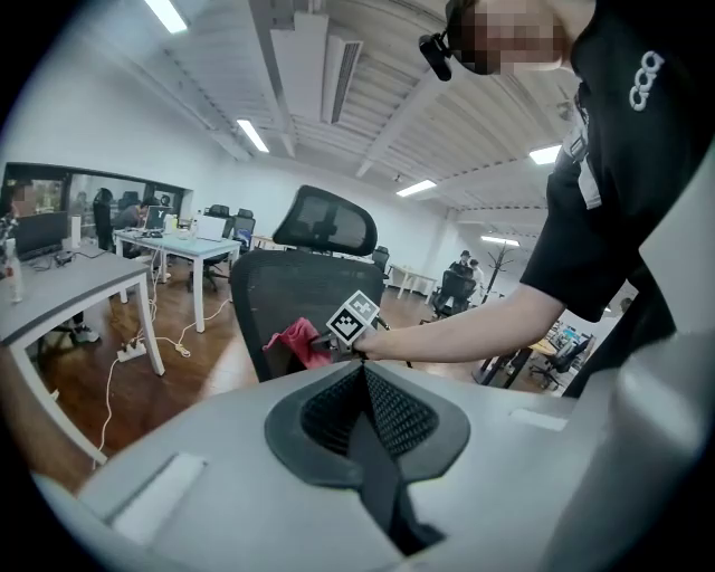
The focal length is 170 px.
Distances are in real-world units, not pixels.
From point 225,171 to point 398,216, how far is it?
4374mm

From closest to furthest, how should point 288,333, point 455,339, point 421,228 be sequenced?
point 455,339
point 288,333
point 421,228

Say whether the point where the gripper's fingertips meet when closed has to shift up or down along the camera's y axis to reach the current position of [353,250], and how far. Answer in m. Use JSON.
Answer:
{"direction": "up", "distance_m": 0.156}

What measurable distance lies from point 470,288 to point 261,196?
452.2 cm

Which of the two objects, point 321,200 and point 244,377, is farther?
point 244,377

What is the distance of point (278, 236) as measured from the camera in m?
0.36

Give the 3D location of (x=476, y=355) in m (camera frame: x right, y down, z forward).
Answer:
(0.205, 0.125, 0.244)

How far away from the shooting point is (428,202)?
13.273 feet

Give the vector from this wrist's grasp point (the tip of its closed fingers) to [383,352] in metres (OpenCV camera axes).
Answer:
(0.043, 0.081, 0.204)

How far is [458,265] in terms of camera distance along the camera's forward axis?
2.27 meters

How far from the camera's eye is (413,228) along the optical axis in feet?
13.70

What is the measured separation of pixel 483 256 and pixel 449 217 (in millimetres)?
1537

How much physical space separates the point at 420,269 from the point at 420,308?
133.3 cm

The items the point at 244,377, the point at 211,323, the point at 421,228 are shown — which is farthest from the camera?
the point at 421,228

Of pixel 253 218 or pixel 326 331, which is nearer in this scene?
pixel 326 331

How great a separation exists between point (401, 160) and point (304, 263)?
3.49 metres

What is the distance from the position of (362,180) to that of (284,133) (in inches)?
78.20

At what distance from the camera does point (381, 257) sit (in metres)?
3.87

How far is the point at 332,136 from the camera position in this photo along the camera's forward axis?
256.0 cm

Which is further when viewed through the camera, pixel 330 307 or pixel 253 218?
pixel 253 218

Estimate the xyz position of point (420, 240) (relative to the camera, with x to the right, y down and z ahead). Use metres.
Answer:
(1.681, -1.146, 4.292)

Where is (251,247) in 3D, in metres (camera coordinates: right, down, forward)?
(-1.823, -0.625, 2.618)

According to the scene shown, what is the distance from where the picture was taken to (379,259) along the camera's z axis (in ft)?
12.73

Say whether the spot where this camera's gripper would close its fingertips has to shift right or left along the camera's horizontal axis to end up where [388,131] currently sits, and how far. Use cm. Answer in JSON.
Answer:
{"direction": "right", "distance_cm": 41.7}

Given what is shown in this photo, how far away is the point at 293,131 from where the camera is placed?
7.966 feet

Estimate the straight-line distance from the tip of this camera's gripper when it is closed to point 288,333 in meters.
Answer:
0.32

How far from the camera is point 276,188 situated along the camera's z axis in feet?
10.99
